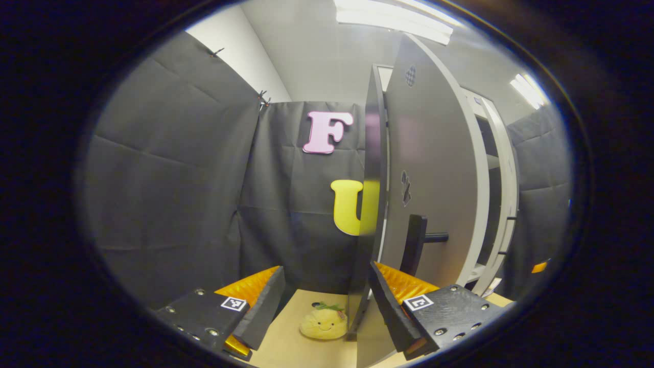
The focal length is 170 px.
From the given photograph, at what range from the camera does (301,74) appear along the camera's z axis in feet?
6.61

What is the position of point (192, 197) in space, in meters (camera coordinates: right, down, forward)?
(-0.604, 0.061, 0.554)

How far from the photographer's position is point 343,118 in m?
1.02

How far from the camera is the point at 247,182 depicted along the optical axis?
92.3 centimetres

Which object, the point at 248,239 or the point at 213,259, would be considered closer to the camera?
the point at 213,259

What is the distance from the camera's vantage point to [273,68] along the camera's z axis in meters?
1.79

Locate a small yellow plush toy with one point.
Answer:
[323,323]

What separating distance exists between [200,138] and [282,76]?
230.9cm

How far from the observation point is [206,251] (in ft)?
1.88

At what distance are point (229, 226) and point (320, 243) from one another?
0.53 m

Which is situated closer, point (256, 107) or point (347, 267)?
point (347, 267)

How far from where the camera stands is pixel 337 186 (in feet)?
2.97

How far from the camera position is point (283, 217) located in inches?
35.08

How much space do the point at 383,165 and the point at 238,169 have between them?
33.39 inches

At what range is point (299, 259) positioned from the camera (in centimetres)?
85.3

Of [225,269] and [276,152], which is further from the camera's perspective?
[276,152]

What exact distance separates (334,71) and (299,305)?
121.27 inches

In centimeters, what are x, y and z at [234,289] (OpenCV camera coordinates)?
(-6.6, 8.5, 8.1)
